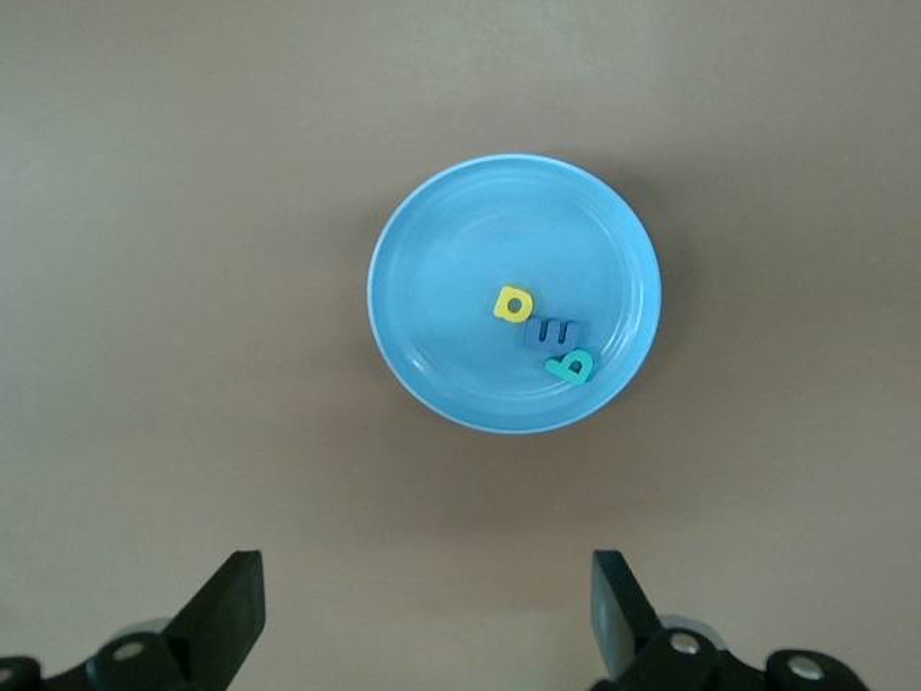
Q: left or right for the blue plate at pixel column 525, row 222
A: right
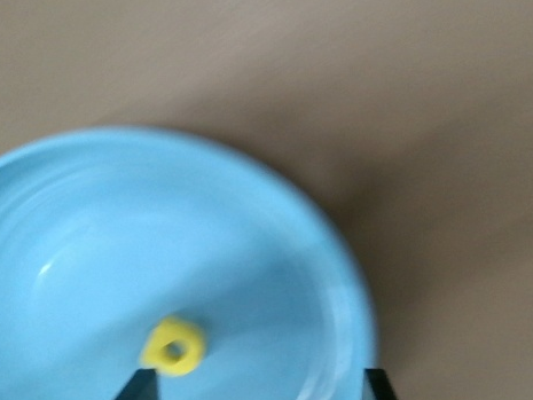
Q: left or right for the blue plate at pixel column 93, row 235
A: left
